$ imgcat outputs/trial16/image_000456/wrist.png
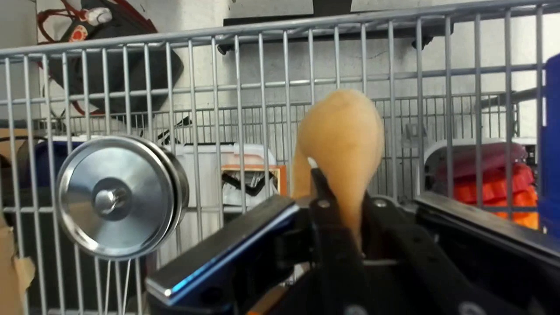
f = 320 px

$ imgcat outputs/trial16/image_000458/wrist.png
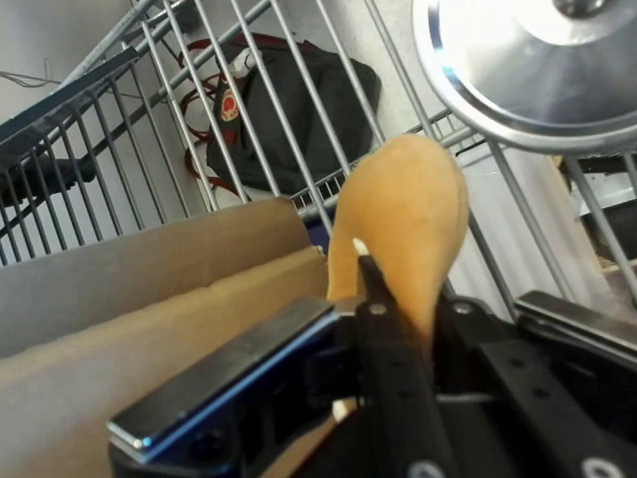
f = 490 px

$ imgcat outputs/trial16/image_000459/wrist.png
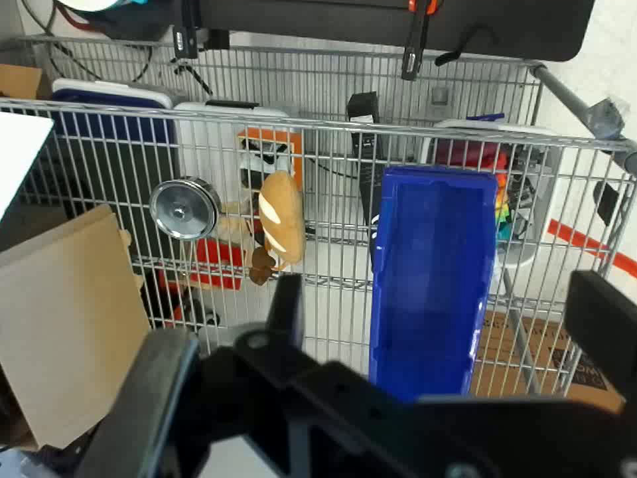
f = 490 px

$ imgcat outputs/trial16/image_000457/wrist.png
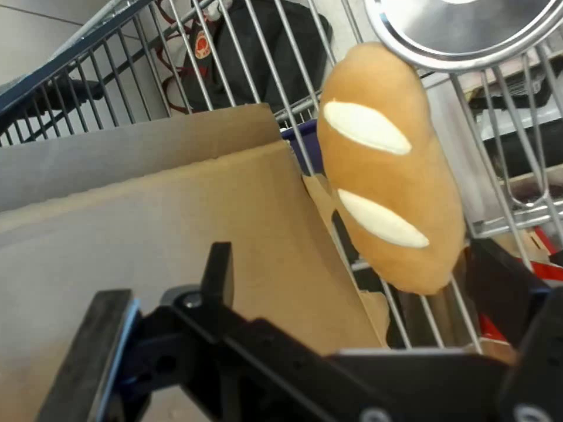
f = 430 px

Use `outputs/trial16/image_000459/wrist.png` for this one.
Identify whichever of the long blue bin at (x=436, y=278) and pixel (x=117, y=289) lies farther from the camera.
pixel (x=117, y=289)
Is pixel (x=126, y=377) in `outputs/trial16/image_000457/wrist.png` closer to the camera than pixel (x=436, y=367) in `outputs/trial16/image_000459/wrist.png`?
yes
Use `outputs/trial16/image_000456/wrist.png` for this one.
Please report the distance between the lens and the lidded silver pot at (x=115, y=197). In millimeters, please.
245 mm
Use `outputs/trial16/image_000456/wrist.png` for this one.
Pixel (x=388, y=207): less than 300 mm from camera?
yes
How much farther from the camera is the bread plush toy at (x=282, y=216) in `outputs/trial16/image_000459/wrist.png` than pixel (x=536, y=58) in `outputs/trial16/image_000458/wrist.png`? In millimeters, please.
508 mm
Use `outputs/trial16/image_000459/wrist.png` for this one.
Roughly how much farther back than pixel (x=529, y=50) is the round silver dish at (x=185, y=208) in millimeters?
198 mm
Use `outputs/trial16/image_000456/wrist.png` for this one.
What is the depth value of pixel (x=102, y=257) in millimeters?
249 mm
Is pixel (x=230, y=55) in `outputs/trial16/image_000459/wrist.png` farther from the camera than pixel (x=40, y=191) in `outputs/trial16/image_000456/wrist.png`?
yes
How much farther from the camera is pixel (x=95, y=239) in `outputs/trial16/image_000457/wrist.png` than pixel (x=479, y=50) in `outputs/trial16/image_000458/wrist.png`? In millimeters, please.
47 mm
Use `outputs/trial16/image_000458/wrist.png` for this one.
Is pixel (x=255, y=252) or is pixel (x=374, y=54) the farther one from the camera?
pixel (x=374, y=54)
